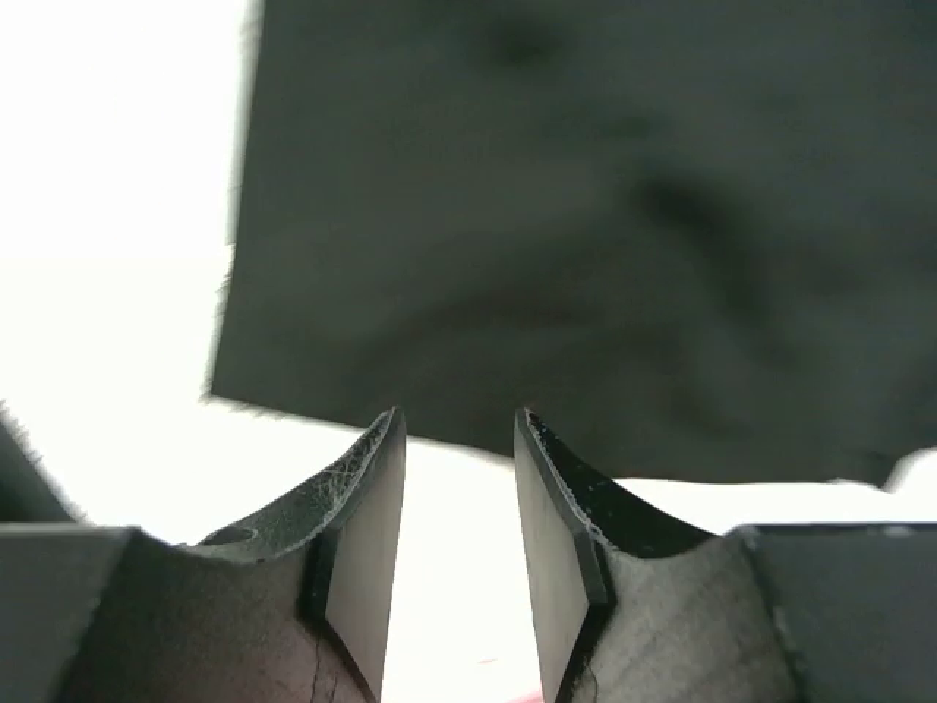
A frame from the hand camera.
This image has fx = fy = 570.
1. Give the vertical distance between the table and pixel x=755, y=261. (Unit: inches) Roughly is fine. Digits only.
0
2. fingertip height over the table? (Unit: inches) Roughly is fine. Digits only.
2
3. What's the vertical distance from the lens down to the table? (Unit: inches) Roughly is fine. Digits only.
7
